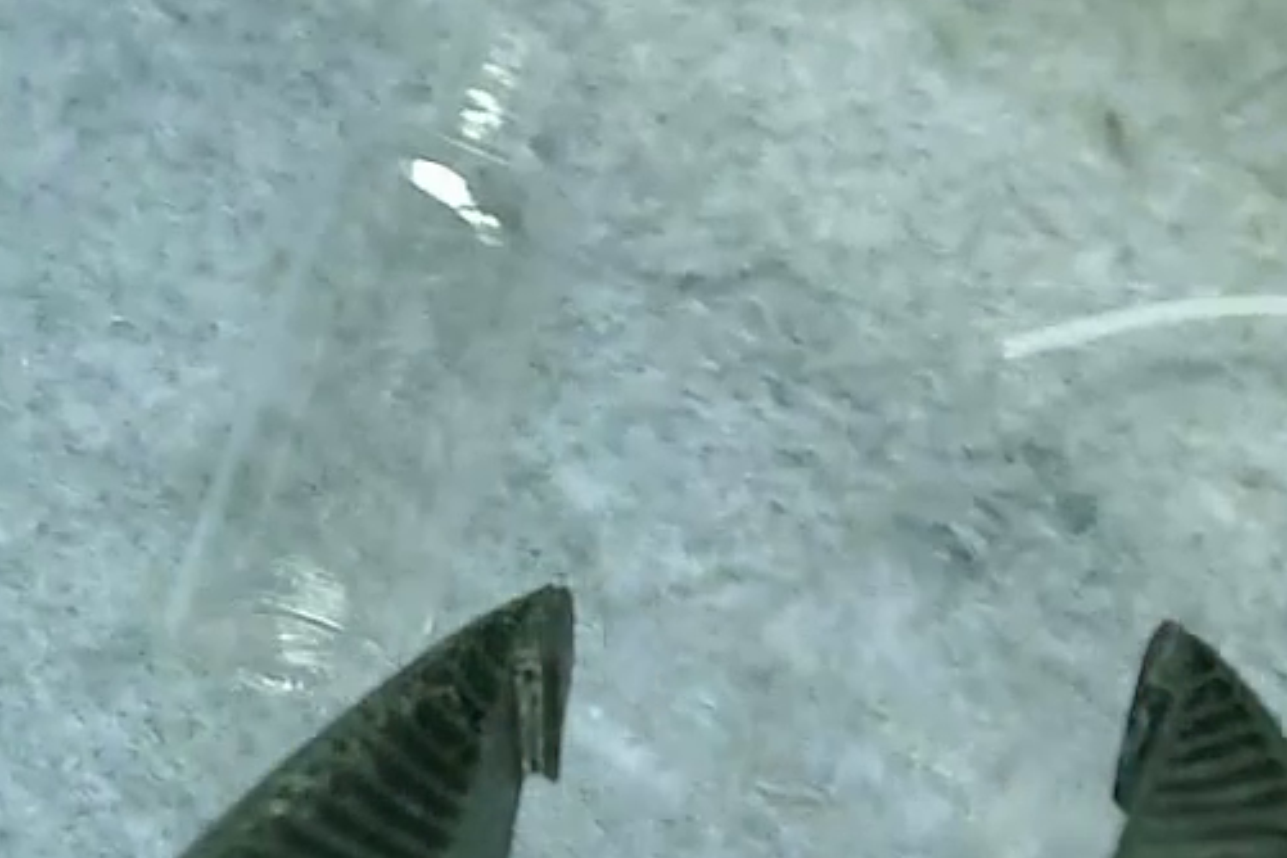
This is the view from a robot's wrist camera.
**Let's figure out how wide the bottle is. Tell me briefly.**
The bottle: about 0.048 meters.

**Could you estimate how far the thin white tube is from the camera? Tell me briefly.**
Its depth is about 0.203 meters.

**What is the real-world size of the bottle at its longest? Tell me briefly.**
I'd put the bottle at 0.131 meters.

